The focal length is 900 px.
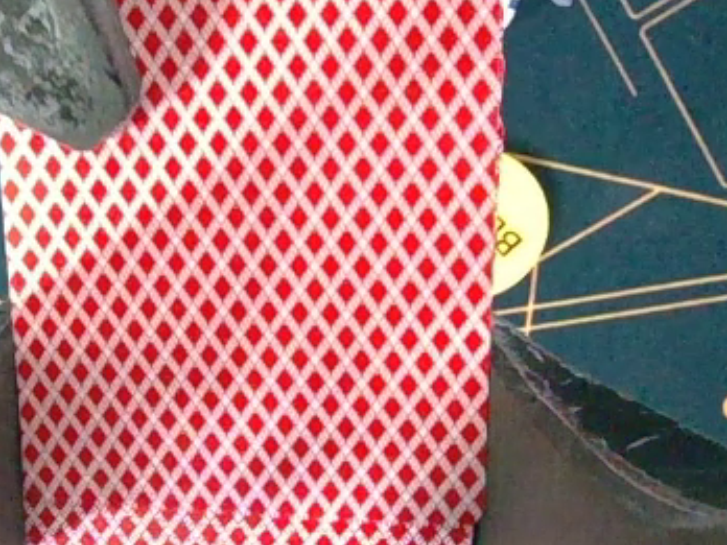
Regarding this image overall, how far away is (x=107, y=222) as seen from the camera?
0.110 m

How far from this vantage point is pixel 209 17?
10.3 centimetres

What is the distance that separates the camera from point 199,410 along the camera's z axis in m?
0.117

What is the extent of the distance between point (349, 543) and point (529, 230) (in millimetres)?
191

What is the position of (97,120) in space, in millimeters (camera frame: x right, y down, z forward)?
(-30, -17, 98)

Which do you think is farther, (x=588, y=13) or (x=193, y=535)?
(x=588, y=13)

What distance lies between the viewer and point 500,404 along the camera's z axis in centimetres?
11.0

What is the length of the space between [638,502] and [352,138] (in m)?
0.053

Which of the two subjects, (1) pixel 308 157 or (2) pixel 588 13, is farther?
(2) pixel 588 13

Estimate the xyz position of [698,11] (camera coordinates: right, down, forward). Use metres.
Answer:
(0.102, -0.081, 0.285)

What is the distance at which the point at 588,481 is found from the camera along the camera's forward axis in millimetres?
83

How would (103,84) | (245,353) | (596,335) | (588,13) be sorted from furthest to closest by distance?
(596,335), (588,13), (245,353), (103,84)

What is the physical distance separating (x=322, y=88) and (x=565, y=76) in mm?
199

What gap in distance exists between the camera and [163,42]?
0.341 feet

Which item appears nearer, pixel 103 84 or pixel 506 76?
pixel 103 84

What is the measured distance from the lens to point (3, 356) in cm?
11.1

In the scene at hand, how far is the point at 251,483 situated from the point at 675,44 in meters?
0.224

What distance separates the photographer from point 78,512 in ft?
0.399

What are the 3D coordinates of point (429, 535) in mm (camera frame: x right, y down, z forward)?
(8, 34, 121)

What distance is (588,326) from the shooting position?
12.40 inches

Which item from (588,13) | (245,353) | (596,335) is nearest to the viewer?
(245,353)
